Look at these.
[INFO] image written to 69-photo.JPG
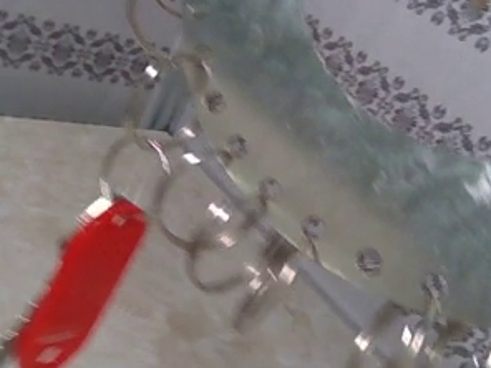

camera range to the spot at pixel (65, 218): 64 cm
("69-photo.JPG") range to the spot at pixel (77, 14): 81 cm
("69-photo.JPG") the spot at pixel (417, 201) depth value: 11 cm
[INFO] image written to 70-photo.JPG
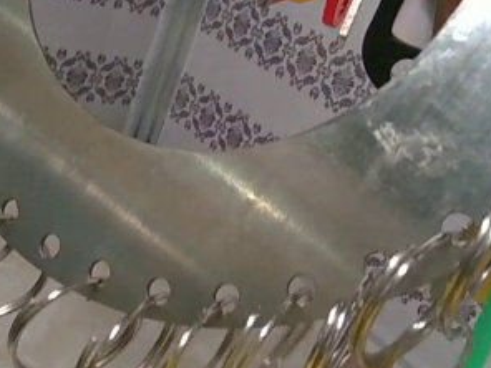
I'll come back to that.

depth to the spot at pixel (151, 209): 10 cm
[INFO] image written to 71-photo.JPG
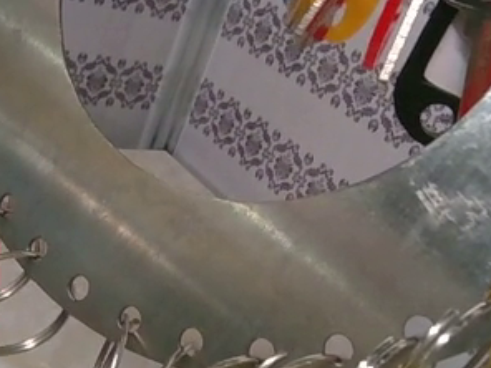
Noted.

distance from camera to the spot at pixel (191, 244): 10 cm
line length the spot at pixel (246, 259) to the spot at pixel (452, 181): 3 cm
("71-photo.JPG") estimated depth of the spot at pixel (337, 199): 10 cm
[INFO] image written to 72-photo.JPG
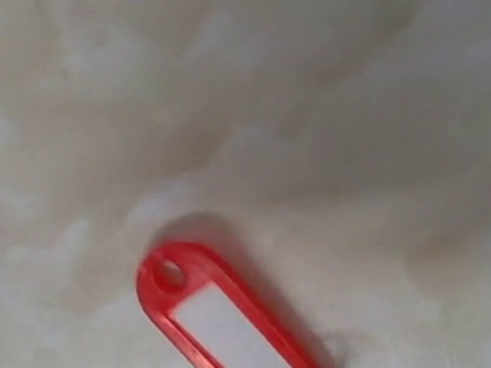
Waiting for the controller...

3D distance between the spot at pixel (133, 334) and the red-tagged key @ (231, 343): 2 cm
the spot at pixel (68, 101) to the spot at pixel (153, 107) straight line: 2 cm
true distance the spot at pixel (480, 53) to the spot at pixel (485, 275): 4 cm
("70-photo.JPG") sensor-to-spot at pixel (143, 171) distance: 11 cm
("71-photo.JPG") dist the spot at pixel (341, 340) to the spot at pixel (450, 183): 3 cm
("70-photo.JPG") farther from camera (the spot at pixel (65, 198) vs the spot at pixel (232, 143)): the spot at pixel (232, 143)
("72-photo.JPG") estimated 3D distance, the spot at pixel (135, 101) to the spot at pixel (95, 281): 4 cm
